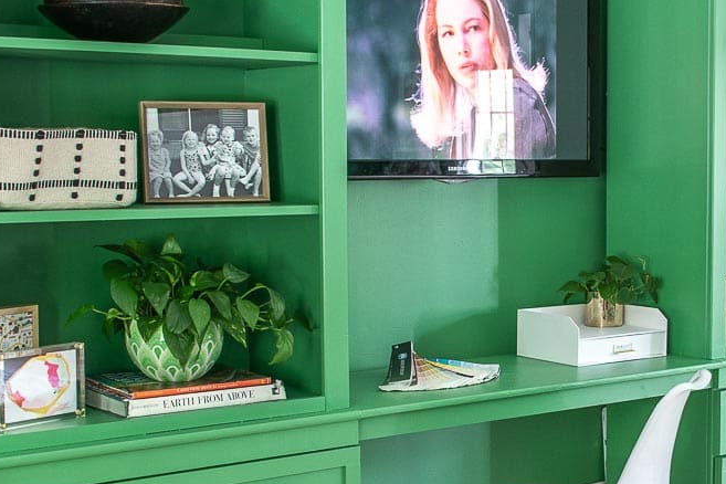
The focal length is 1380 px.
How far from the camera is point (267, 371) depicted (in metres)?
3.17

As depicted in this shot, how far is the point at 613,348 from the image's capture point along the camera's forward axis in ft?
11.8

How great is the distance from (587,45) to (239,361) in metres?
1.35

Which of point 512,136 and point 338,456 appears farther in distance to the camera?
point 512,136

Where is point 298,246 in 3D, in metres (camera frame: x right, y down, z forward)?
(-0.14, 0.01, 3.06)

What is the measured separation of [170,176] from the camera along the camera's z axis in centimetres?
295

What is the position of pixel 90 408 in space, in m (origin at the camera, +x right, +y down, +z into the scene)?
(-0.56, 0.35, 2.94)

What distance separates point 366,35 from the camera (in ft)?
11.3

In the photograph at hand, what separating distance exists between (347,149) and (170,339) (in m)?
0.70

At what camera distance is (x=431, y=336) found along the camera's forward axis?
3.67 m

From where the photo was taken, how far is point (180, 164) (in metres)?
2.96

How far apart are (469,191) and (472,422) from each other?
0.70 meters

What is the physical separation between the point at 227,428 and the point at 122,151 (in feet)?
1.94

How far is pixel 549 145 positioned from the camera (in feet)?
12.3

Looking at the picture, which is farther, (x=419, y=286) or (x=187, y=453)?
(x=419, y=286)

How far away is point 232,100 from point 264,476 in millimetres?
906

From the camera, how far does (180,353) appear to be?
9.50ft

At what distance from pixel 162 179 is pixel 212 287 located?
247 millimetres

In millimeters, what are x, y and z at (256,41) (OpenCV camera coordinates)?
(-232, -447, 3173)

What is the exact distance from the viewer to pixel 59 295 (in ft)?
10.0
